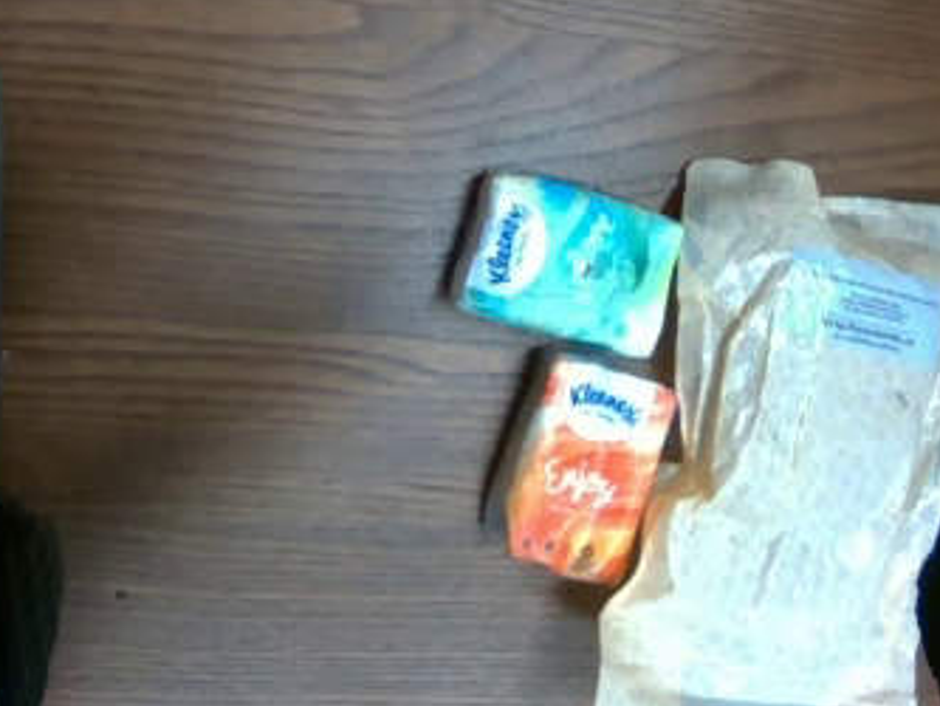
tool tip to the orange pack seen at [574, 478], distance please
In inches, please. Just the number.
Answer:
9.7
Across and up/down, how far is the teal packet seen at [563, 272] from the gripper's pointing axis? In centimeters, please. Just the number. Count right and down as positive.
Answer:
[+2.9, +8.6]
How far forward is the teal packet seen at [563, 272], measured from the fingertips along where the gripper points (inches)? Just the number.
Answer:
8.5
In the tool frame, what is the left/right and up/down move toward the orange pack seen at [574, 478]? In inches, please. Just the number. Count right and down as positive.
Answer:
[+1.3, +6.1]
